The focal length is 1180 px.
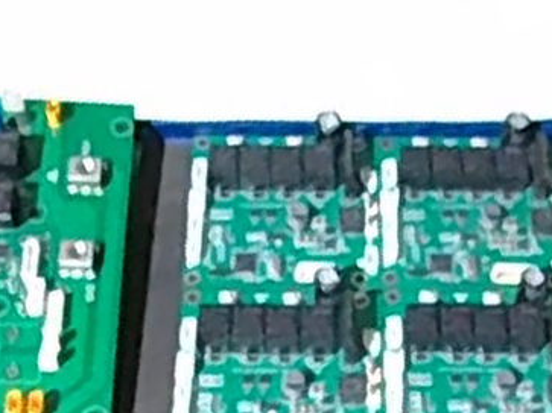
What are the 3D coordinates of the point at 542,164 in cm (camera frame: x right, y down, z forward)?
(13.3, -2.1, 58.3)

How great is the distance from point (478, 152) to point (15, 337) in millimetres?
234

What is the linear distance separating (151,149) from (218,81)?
13.80 inches

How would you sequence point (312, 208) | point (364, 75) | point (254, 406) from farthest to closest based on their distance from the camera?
point (364, 75) → point (312, 208) → point (254, 406)

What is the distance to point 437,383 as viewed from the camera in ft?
1.740

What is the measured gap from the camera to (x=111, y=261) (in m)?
0.556

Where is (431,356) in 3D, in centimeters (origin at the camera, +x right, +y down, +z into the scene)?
(7.1, 6.9, 53.8)

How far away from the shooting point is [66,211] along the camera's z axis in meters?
0.566

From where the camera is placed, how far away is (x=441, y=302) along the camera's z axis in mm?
544

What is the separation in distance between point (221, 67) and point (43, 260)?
1.399ft

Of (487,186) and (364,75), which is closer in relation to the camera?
(487,186)

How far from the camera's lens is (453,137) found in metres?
0.606

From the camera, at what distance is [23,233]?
55.6 cm

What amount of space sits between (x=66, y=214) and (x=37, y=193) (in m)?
0.018

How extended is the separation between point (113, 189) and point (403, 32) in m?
0.432

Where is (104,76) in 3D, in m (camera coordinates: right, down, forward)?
(-0.135, -0.102, 0.961)

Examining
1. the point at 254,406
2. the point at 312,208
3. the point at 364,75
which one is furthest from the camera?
the point at 364,75

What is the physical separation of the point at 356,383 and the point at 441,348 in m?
0.043

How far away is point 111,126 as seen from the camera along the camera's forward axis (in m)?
0.593

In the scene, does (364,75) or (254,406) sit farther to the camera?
(364,75)

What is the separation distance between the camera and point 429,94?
956 mm

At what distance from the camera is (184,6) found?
930 mm
